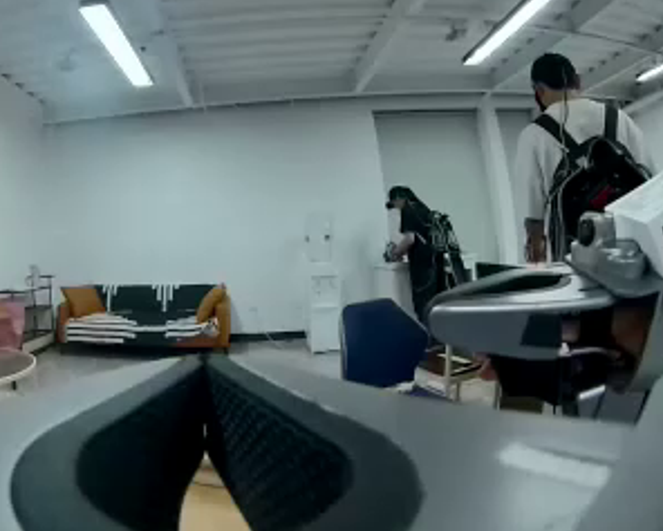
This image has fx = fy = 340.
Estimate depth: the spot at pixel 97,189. 3.19 m from the camera.
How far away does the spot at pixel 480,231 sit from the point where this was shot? 4.59 m, roughly.
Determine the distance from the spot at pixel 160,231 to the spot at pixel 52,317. ~1.61 m
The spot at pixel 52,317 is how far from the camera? 2.93 m or so.
